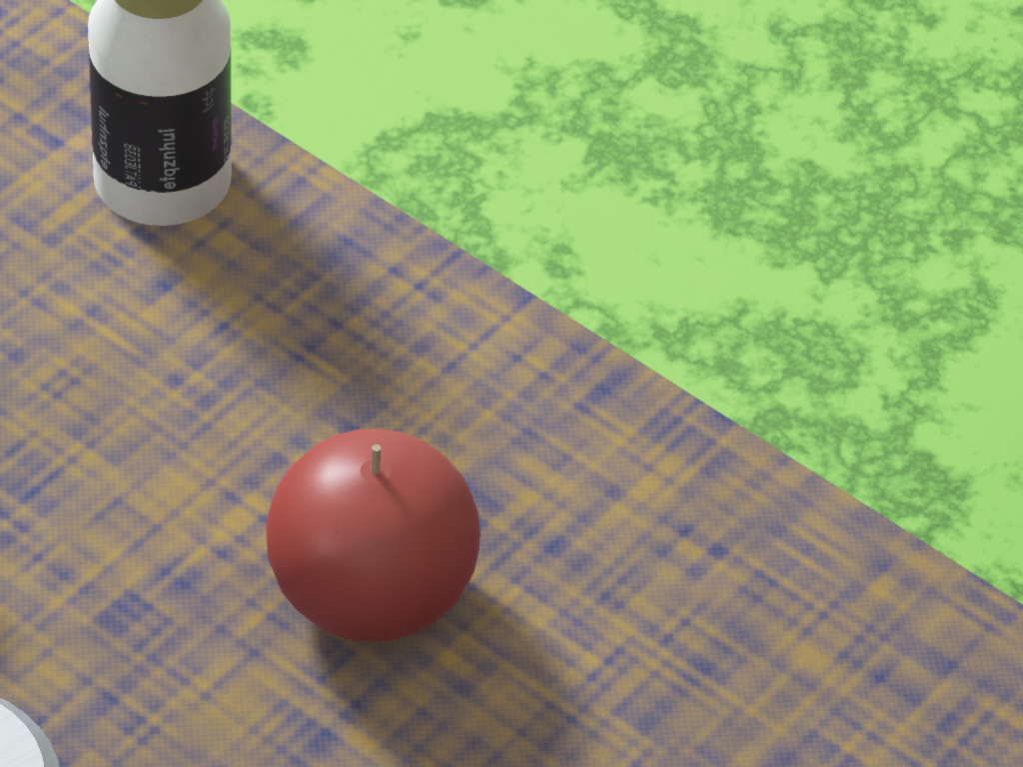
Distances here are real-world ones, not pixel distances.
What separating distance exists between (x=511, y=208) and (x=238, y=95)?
186 mm

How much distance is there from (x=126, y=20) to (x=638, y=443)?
0.659 ft

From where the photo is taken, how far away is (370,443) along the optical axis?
47.32 inches

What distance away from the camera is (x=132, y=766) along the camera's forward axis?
1.19 m

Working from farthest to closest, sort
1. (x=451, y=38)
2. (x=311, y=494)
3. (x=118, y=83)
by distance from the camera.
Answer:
(x=451, y=38)
(x=118, y=83)
(x=311, y=494)

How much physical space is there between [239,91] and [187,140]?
125.8 cm

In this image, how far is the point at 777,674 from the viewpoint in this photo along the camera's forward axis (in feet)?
4.01

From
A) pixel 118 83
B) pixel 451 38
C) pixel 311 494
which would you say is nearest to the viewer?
pixel 311 494

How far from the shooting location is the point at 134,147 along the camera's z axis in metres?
1.31

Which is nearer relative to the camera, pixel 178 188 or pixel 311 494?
pixel 311 494

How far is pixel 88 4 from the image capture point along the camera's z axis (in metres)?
2.60

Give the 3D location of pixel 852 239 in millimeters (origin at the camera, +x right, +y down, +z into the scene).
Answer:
(202, -85, 2500)

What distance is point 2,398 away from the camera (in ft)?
4.20

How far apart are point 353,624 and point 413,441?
55mm

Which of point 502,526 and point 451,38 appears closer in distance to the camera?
point 502,526

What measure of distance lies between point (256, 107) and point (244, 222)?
1223mm

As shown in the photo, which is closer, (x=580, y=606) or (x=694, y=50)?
(x=580, y=606)

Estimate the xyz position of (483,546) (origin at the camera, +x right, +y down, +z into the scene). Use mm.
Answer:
(-8, 48, 1250)

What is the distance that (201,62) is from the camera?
1284 millimetres

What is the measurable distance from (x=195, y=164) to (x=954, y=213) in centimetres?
125.7

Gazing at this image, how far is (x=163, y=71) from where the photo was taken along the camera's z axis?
50.42 inches

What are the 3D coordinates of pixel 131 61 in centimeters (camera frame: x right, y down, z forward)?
(-11.5, -9.8, 128.1)

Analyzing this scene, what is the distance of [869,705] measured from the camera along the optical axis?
1.22m
